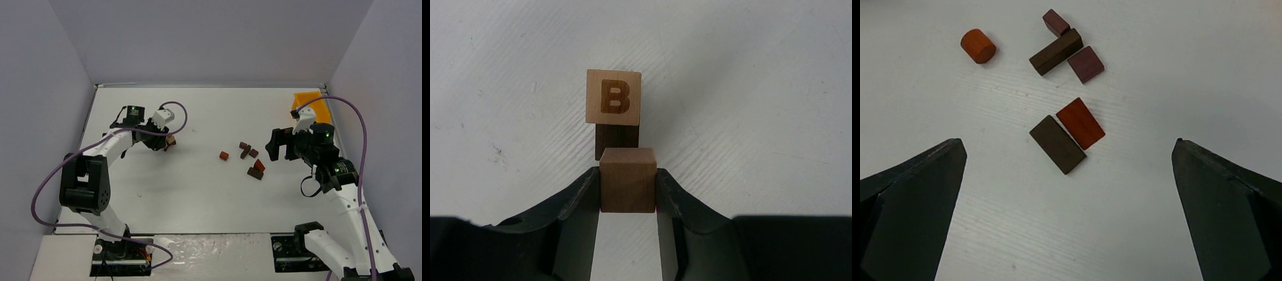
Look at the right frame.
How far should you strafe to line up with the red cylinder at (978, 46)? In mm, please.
Looks like 97 millimeters to the left.
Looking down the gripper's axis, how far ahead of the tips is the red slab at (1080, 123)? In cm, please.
The red slab at (1080, 123): 13.1 centimeters.
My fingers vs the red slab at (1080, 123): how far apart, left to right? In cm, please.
Close to 1.3 centimeters to the right.
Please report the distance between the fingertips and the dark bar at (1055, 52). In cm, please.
Approximately 22.8 centimeters.
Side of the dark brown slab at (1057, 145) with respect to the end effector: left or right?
Going by the photo, left.
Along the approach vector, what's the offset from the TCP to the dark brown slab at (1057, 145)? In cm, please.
Roughly 12.0 centimeters ahead of the tips.
